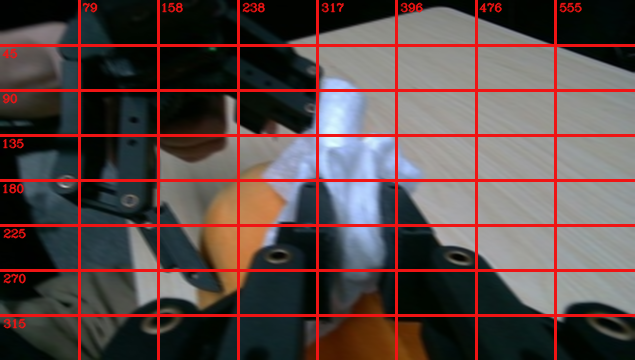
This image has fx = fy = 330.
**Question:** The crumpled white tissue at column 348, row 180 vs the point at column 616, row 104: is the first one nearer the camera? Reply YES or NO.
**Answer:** YES

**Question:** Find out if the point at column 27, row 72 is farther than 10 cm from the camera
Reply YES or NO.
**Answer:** YES

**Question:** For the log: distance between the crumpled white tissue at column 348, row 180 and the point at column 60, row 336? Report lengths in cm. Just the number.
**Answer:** 32.1

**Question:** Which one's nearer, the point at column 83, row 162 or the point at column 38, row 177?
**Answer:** point at column 83, row 162

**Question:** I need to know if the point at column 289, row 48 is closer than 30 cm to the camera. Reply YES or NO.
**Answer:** YES

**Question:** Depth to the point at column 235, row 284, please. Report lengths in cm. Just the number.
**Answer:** 10.1

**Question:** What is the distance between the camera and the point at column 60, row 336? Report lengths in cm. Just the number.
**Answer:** 27.5

